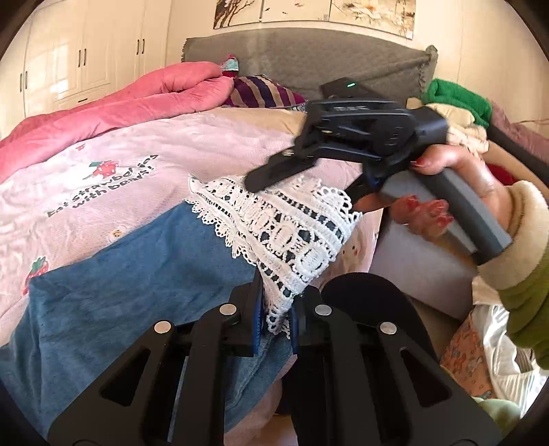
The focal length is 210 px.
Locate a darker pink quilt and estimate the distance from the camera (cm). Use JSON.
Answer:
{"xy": [113, 106], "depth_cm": 50.8}

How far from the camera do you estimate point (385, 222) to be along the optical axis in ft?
1.962

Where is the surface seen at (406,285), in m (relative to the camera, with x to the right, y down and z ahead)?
(0.495, 0.248, 0.648)

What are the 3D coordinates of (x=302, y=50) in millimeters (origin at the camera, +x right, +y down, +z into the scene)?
(186, -1094, 1039)

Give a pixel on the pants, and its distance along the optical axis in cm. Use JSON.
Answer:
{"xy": [137, 302], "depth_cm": 14.2}

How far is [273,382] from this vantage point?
0.446 feet

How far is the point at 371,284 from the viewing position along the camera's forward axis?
19.5 centimetres

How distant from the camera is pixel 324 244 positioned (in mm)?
105

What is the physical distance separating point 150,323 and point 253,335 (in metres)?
0.115

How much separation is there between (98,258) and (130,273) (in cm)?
4.8

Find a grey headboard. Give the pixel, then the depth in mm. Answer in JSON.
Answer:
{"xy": [309, 58], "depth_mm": 1049}

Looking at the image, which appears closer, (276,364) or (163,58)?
(276,364)

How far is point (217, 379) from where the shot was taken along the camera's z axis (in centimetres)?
4.6

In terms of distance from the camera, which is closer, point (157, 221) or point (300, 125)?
point (157, 221)

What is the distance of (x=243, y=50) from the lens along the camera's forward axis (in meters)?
1.239

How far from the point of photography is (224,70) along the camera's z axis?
1.264m

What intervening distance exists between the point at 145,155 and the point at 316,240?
16.74 inches

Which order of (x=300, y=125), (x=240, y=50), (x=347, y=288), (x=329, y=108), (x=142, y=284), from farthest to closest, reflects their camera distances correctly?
1. (x=240, y=50)
2. (x=300, y=125)
3. (x=347, y=288)
4. (x=142, y=284)
5. (x=329, y=108)

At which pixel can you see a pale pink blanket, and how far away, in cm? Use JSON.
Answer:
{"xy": [213, 151], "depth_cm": 40.3}

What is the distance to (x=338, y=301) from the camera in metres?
0.181

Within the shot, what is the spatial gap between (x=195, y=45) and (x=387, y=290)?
2.327 metres
